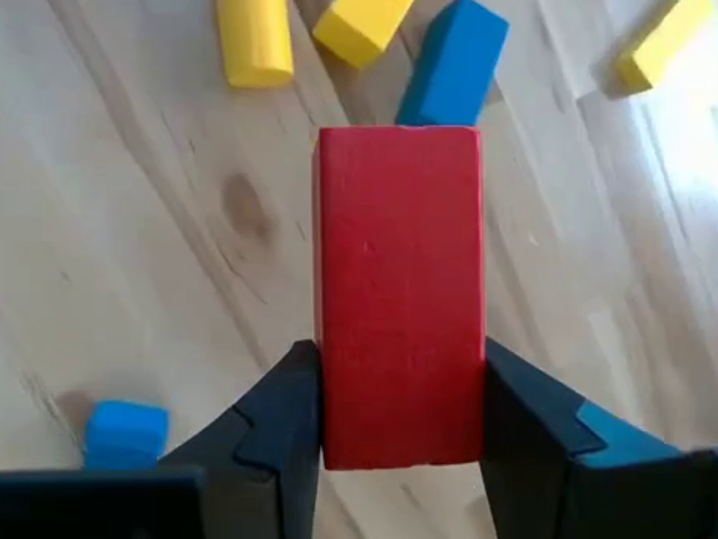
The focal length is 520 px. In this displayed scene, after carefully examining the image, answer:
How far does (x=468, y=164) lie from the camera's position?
0.297ft

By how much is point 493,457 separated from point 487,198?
220 mm

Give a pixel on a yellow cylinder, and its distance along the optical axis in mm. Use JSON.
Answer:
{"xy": [255, 32], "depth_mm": 211}

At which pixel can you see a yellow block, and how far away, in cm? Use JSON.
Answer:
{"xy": [365, 19], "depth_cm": 22.9}

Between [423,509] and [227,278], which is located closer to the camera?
[227,278]

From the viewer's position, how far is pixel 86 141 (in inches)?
8.50

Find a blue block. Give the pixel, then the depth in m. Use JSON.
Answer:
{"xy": [450, 65], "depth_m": 0.240}

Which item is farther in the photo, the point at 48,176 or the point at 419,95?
the point at 419,95

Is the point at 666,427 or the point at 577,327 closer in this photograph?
the point at 577,327

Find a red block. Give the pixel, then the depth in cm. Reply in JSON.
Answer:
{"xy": [400, 289], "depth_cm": 8.9}

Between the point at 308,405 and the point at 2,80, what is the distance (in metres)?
0.211

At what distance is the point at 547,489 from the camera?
0.067m

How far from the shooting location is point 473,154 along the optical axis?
9.1 centimetres

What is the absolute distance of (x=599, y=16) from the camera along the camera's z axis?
0.308 meters

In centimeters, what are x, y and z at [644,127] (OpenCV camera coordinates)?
(17.7, -8.8, 32.4)

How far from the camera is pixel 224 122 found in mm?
236

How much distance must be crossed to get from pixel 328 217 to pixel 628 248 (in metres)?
0.294

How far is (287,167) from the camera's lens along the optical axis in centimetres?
24.8

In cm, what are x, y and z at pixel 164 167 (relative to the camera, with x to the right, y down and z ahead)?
(-8.8, -4.6, 22.7)

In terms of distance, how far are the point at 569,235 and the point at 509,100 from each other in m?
0.087

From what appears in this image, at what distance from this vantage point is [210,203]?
23.5 centimetres
